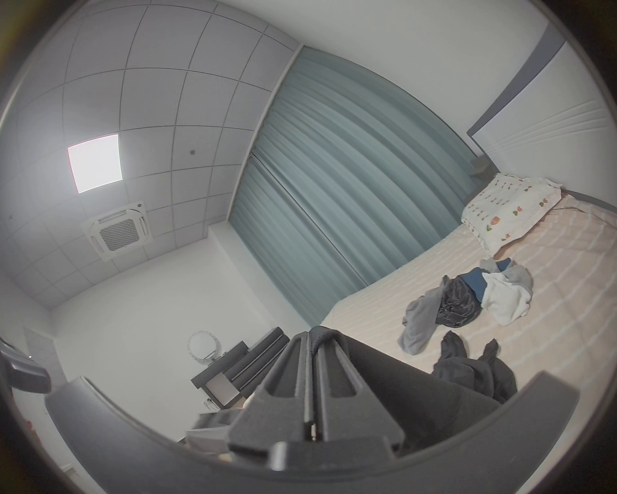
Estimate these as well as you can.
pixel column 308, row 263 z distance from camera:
2.38 m
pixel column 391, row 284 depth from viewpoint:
1.18 m
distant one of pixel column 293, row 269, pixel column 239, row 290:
pixel column 239, row 290
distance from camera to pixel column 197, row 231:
2.95 m
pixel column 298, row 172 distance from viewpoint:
1.96 m
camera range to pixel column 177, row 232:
2.52 m
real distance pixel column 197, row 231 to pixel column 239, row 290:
1.45 m
